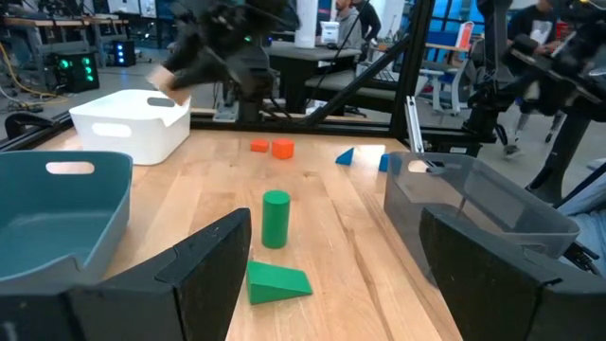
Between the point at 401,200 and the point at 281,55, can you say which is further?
the point at 281,55

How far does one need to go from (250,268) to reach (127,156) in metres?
0.19

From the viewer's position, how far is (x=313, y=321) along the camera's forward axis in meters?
0.26

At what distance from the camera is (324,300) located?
0.28m

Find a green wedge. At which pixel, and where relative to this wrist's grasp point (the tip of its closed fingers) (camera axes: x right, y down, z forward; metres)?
(277, 282), offset (-0.035, 0.080, 0.169)

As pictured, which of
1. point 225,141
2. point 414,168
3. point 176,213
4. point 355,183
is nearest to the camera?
point 176,213

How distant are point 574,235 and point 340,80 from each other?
87.8cm

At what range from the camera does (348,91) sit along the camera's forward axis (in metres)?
0.70

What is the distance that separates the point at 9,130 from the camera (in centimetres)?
53.2

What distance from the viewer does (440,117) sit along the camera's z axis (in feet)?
10.33

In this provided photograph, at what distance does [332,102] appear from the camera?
0.71 metres

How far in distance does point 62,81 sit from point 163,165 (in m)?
4.07

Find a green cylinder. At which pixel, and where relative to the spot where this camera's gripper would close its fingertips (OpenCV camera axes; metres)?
(275, 218), offset (-0.043, 0.029, 0.218)

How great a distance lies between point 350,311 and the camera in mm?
276

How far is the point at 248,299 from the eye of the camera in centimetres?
27.7

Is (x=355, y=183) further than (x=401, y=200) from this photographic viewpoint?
Yes

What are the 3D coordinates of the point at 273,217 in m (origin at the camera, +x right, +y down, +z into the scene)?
(-0.034, 0.047, 0.327)

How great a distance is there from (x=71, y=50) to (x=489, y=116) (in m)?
4.41

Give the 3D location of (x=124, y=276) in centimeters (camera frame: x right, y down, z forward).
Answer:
(-3.6, 2.1, 6.1)
